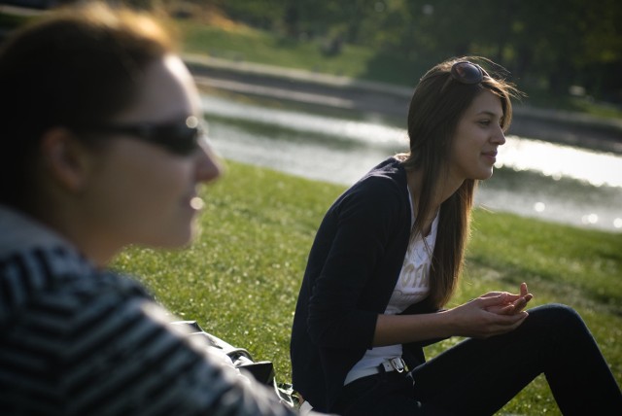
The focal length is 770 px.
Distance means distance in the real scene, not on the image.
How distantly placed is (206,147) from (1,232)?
446 mm

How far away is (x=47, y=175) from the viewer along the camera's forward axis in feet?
4.40

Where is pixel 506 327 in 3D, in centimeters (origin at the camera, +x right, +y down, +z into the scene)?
(75, 45, 292)

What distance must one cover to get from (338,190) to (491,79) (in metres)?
9.31

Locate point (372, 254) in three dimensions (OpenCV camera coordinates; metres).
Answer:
(0.22, 0.17, 2.77)

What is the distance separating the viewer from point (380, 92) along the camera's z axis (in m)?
38.0

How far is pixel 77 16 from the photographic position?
1.34m

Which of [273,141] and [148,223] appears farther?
[273,141]

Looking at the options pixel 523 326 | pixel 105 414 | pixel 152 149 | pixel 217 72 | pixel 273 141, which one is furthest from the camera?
pixel 217 72

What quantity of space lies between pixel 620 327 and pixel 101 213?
7.29 m

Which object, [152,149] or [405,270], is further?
[405,270]

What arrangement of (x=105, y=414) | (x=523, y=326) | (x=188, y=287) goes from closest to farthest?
(x=105, y=414) < (x=523, y=326) < (x=188, y=287)

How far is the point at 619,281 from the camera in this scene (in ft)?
33.4

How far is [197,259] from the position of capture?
20.3 feet

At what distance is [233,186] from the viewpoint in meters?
10.4

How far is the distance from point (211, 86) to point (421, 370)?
31.9m

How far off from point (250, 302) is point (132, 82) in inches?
168

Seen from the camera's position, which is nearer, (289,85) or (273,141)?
(273,141)

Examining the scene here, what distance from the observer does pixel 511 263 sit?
936 centimetres

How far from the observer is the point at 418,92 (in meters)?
3.23

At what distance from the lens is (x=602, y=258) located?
38.3 ft

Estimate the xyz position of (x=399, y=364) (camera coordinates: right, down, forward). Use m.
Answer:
(0.35, 0.62, 3.03)

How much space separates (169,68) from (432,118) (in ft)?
6.37
